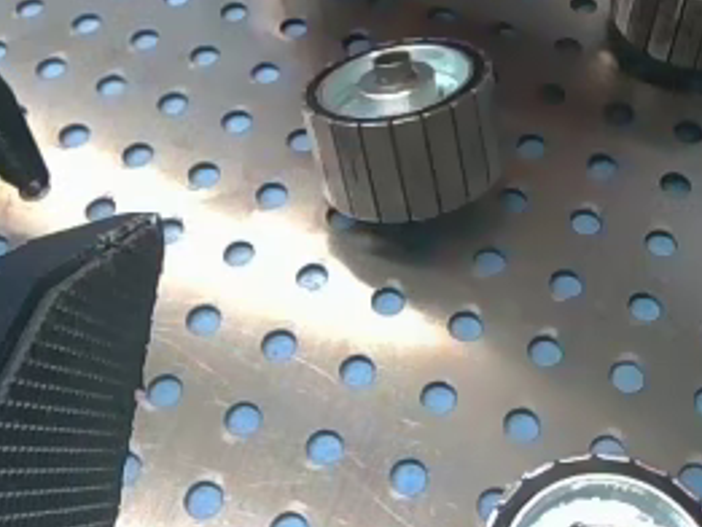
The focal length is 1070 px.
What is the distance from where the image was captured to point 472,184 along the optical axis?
0.20 meters

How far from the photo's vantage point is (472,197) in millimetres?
204

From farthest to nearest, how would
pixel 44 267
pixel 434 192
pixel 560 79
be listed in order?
pixel 560 79
pixel 434 192
pixel 44 267

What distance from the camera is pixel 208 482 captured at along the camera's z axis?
0.633 feet

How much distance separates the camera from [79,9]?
0.842 ft

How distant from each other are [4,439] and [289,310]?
141 mm

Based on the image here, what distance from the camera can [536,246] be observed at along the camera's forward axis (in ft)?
0.71

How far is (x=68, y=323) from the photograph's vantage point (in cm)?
8.0

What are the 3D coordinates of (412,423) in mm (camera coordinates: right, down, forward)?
(11, 28, 197)

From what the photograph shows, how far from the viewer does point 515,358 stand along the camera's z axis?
0.668 ft

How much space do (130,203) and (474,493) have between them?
0.09 m

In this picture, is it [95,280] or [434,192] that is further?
[434,192]

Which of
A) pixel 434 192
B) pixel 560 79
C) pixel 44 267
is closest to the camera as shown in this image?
pixel 44 267

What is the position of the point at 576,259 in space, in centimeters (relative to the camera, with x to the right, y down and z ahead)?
(4.6, -0.1, 21.6)

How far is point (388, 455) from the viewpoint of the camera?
0.19 metres

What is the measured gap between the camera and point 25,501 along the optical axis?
0.07 meters

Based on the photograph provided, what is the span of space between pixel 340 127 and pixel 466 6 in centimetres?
7.8

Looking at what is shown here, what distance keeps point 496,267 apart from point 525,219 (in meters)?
0.01

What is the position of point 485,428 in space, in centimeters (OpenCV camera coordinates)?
(2.4, 2.9, 19.6)

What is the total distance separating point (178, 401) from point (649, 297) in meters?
0.09

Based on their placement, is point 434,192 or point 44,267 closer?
point 44,267

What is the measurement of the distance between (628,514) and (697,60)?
0.12m
